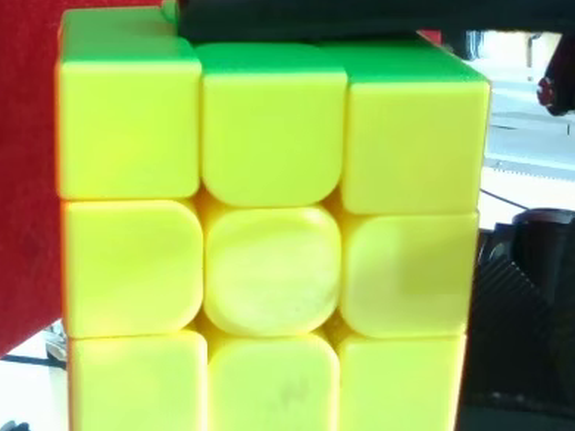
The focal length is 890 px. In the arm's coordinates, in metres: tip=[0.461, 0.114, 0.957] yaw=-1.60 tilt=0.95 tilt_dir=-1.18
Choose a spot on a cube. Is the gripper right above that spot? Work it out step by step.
Cube: at (133, 252)
Where the gripper would land: (145, 284)
Error right in the picture ≈ -0.001 m
Error up in the picture ≈ 0.005 m
Picture right, in the arm's axes = (cos(yaw), sin(yaw)) = (cos(-1.60), sin(-1.60)) = (-0.029, -1.000)
Picture up, in the arm's axes = (-sin(yaw), cos(yaw)) = (1.000, -0.029)
Move = error right * picture right + error up * picture up = -0.001 * (-0.029, -1.000) + 0.005 * (1.000, -0.029) = (0.005, 0.001) m
Target = tip + move = (0.461, 0.114) + (0.005, 0.001) = (0.466, 0.115) m
Length of the move = sqrt(0.005^2 + 0.001^2) = 0.005 m
Lined up (within 0.02 m)? 0.005 < 0.02, so yes
